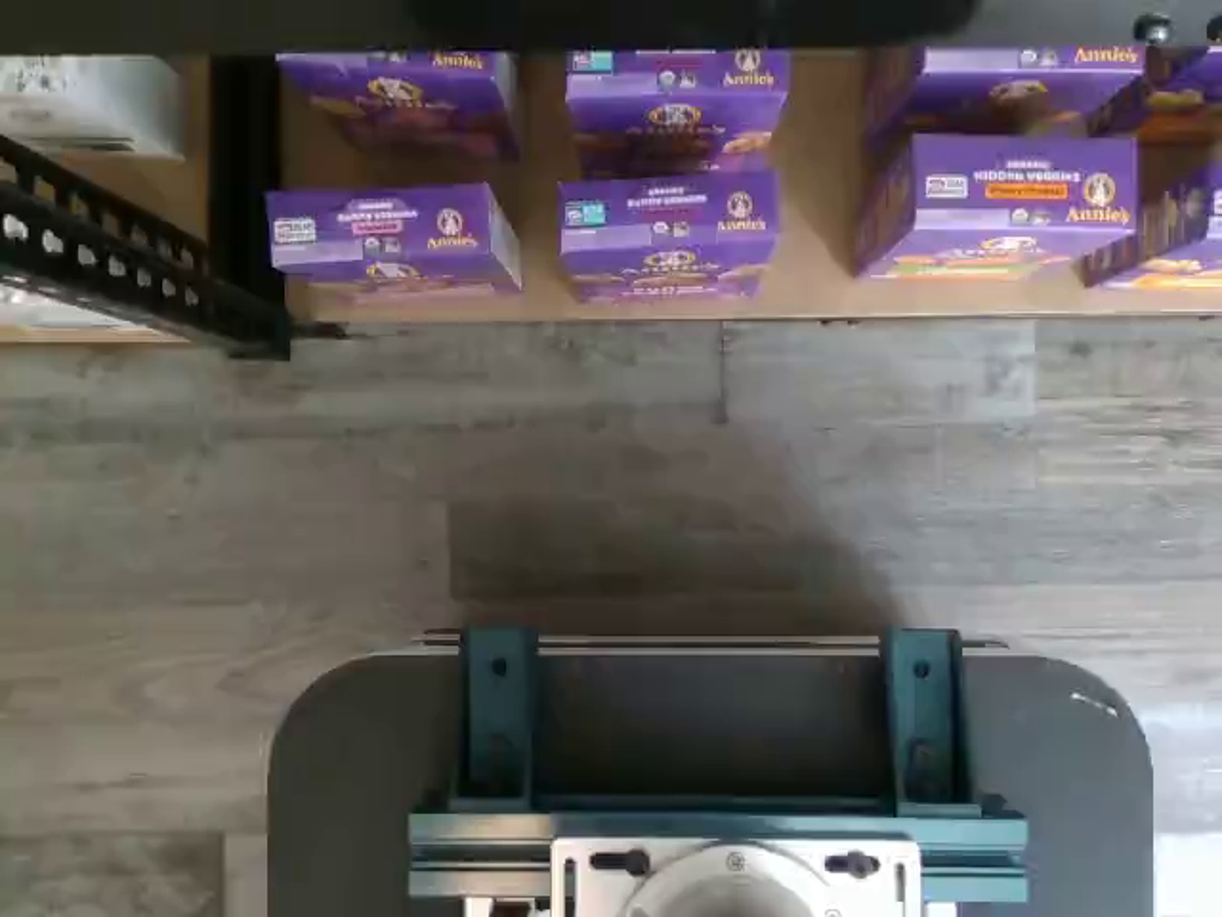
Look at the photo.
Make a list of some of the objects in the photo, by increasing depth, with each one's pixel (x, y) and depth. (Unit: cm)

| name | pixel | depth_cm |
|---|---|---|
| purple Annie's box | [946, 207] | 71.6 |
| purple Annie's box | [705, 235] | 72.0 |
| purple Annie's box | [432, 239] | 72.3 |
| purple Annie's box | [948, 90] | 73.2 |
| purple Annie's box | [632, 113] | 74.6 |
| purple Annie's box | [1177, 245] | 76.4 |
| purple Annie's box | [400, 100] | 78.7 |
| white box | [50, 104] | 79.0 |
| purple Annie's box | [1179, 100] | 79.1 |

